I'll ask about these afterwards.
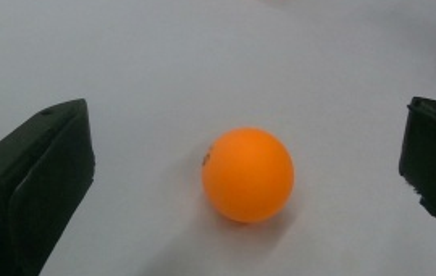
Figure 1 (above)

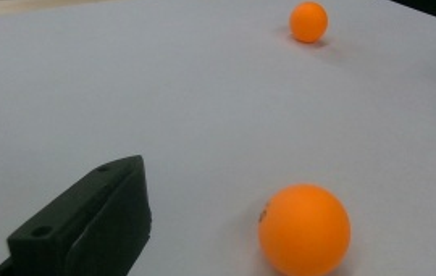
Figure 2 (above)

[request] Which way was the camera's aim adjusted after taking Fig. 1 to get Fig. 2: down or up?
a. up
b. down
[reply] a
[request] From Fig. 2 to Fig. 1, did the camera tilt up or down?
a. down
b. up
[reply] a
